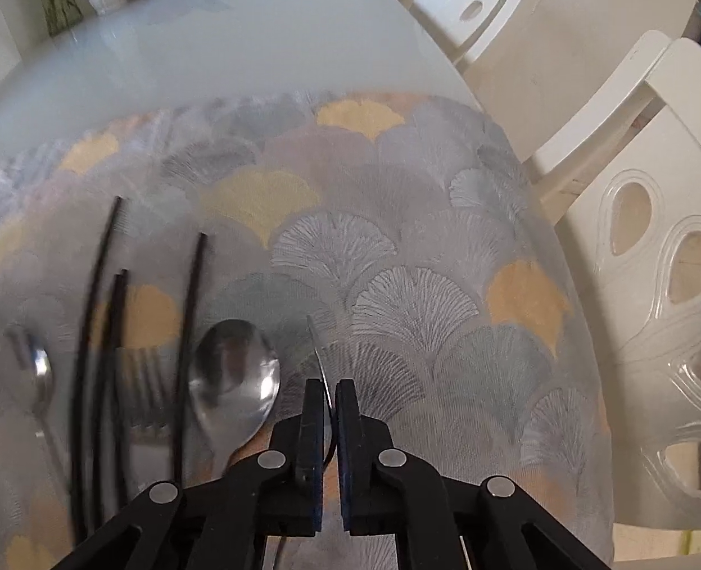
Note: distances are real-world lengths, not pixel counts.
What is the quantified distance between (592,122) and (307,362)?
10.69 inches

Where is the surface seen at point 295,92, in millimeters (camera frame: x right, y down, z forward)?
(-36, -138, 218)

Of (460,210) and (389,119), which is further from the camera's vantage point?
(389,119)

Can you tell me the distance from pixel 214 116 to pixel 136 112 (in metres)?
0.085

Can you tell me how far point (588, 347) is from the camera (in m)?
0.153

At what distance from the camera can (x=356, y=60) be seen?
26.9 centimetres

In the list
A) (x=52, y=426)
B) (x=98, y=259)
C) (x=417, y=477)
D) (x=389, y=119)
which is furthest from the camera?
(x=389, y=119)

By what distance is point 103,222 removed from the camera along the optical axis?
16.0 centimetres

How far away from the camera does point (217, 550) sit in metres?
0.044

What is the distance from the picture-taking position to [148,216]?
16.3 cm

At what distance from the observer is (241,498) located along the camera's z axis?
5.9cm

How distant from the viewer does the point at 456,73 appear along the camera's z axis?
11.10 inches

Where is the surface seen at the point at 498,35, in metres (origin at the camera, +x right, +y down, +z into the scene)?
(0.186, -0.302, 0.311)

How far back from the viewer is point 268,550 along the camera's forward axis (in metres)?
0.099

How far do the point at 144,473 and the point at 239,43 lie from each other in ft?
1.230

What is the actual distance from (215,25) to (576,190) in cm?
43.1

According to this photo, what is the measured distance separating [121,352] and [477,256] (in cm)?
17.6

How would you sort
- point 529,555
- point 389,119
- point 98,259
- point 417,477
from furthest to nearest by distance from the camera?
point 389,119 → point 98,259 → point 417,477 → point 529,555

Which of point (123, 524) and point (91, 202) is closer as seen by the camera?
point (123, 524)

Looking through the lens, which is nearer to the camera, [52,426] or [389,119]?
[52,426]

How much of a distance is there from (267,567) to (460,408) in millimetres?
100

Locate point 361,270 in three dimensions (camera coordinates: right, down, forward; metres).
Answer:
(0.005, -0.007, 0.157)

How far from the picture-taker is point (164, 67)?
0.847 ft
